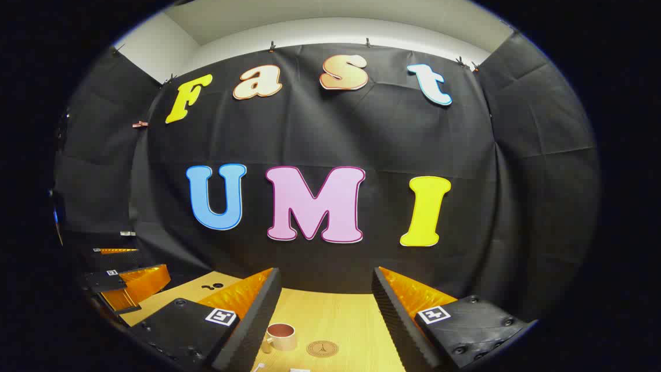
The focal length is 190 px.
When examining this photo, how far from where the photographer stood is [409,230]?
60.3 cm

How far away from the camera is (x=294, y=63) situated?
2.104 feet

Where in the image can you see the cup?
(281, 335)

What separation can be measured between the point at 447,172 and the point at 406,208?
0.22m

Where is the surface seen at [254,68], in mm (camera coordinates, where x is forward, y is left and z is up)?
(646, 342, 621)

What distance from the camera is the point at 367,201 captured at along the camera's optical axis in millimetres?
623

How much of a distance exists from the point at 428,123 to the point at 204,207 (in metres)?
0.99

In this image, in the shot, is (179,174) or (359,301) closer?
(359,301)

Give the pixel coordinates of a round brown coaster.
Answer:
(322,348)

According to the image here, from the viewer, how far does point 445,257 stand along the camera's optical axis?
1.903 ft

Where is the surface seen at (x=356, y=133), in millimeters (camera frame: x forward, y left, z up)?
(628, -94, 207)

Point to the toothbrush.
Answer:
[261, 366]

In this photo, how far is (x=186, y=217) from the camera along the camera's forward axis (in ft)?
2.23

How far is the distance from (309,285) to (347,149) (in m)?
0.63

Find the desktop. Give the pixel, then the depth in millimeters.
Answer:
(352, 323), 455 millimeters

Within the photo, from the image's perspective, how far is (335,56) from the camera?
624 millimetres

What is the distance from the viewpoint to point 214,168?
66.0 centimetres

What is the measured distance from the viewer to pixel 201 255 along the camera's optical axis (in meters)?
0.70

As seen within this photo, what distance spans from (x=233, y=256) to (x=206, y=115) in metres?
0.73
